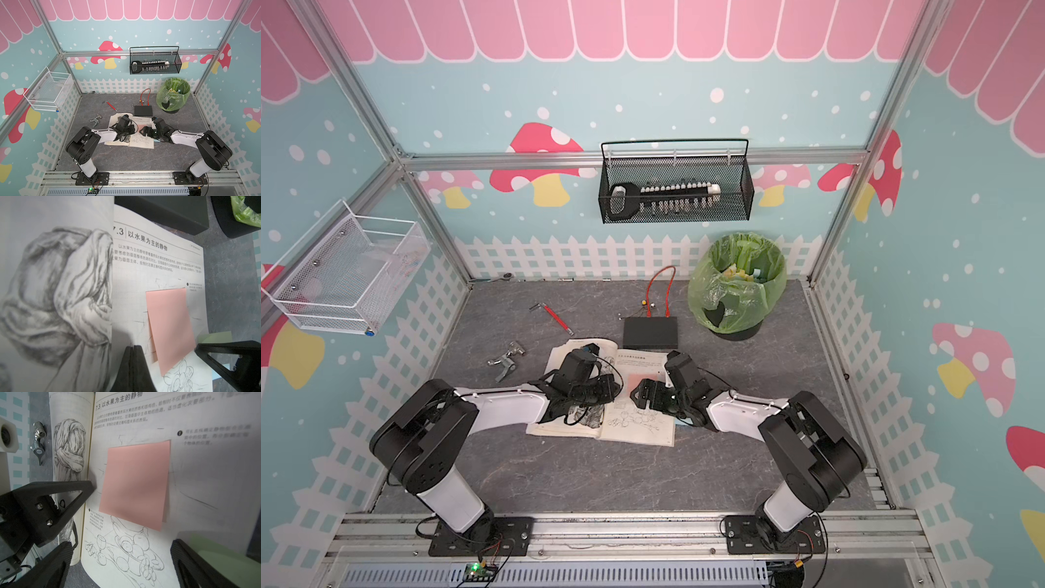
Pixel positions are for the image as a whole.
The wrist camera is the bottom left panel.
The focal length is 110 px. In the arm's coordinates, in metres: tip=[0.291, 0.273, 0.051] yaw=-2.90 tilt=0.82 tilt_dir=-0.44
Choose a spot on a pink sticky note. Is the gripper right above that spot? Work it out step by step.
Pink sticky note: at (137, 485)
Spot straight below the gripper: (141, 537)
Offset right in the image ≈ -0.004 m
Offset up in the image ≈ 0.052 m
Image right, in the arm's axes = (cos(yaw), sin(yaw)) = (cos(-2.90), sin(-2.90)) = (-0.971, -0.239)
Image up, in the arm's axes = (-sin(yaw), cos(yaw)) = (0.239, -0.971)
Move = offset right × image right + offset up × image up = -0.004 × (-0.971, -0.239) + 0.052 × (0.239, -0.971) = (0.016, -0.050) m
Goal = tip + move = (0.291, 0.273) + (0.016, -0.050) = (0.307, 0.223) m
Length of the move = √(0.016² + (-0.050)²) = 0.052 m
Lined up (within 0.02 m)? 0.052 ≥ 0.02, so no
